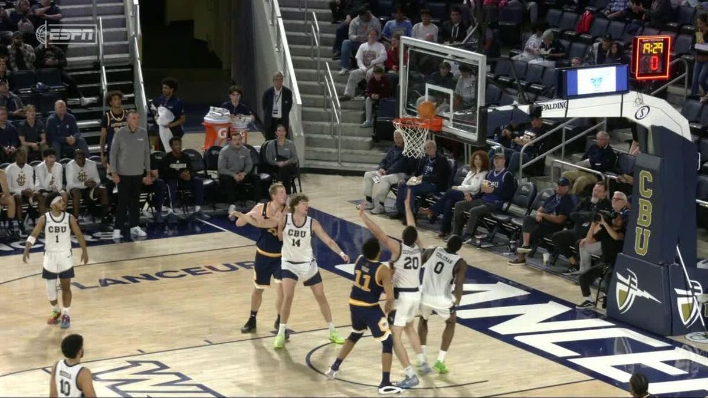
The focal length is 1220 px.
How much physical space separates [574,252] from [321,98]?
8603mm

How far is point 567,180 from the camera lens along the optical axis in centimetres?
1675

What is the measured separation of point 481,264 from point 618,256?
2.97 meters

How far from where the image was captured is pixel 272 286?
16.0m

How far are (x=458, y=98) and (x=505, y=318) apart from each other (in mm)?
4162

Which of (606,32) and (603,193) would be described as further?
(606,32)

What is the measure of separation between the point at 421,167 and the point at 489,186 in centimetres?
179

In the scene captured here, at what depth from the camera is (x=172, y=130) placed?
2108cm

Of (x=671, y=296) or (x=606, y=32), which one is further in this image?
(x=606, y=32)

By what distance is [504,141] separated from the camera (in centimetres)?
2006

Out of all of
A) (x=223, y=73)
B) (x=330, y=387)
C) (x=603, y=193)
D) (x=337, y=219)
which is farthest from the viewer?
(x=223, y=73)

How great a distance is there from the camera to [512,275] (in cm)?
1656

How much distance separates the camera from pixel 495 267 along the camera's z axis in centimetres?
1691

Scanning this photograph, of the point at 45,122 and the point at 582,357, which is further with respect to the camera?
the point at 45,122

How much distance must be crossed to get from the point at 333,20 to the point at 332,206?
6.43m

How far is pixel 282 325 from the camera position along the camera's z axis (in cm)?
1323

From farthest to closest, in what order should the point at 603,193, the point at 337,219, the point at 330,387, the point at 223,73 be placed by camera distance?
the point at 223,73
the point at 337,219
the point at 603,193
the point at 330,387

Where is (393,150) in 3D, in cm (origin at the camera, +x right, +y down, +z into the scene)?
(65, -79, 1988)

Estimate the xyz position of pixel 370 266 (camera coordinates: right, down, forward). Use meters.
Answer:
(0.16, 0.65, 11.72)

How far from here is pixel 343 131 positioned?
23156 millimetres

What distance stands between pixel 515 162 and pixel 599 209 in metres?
3.30

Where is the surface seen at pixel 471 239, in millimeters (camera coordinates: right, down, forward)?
(1748, 596, 18109)

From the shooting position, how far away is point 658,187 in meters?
13.9
